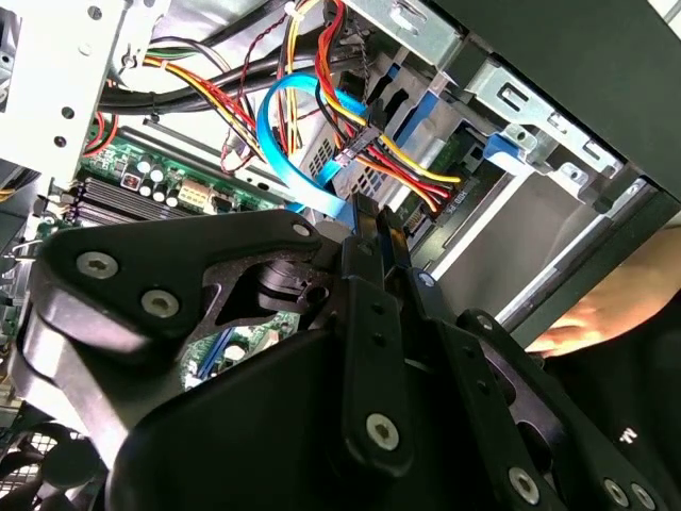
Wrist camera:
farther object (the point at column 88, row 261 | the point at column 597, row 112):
the point at column 597, row 112
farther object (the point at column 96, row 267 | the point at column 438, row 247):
the point at column 438, row 247
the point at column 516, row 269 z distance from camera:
23.9 centimetres
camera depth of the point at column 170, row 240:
8.6 centimetres
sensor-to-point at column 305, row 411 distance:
7.1 centimetres
